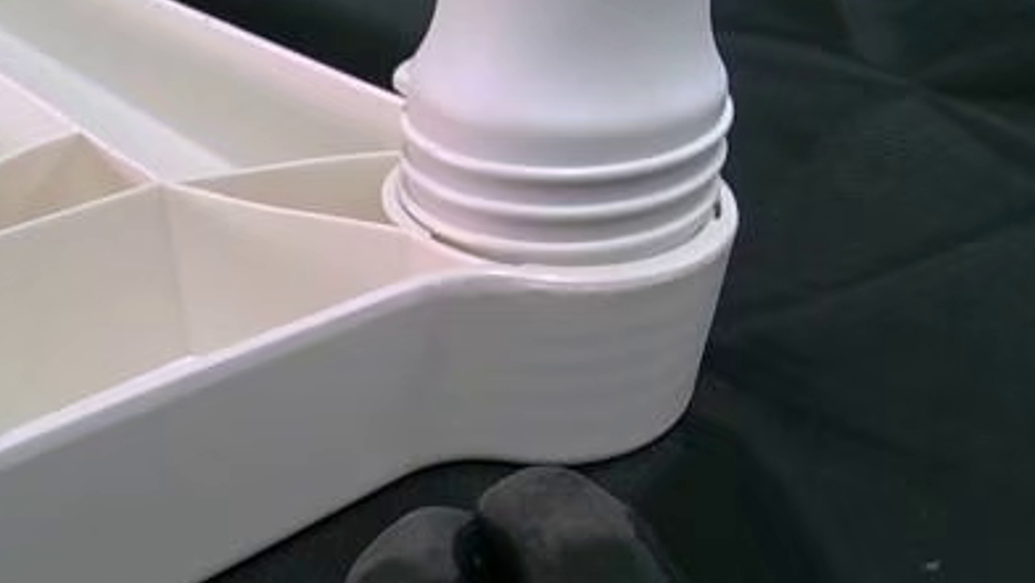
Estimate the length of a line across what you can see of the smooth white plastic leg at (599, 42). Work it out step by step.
Real size ~ 3.9 cm
Opposite edges: (426, 42), (711, 42)
Size in pixels = 711 - 426 = 285 px
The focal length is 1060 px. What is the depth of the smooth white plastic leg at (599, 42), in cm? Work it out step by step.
Distance = focal length * real size / size in pixels = 1060 * 3.9 / 285 = 14.5 cm
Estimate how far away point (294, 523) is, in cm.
15.3
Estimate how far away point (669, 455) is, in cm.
17.1
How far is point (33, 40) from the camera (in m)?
0.33
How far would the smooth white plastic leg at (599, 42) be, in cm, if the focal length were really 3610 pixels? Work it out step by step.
Distance = focal length * real size / size in pixels = 3610 * 3.9 / 285 = 49.4 cm
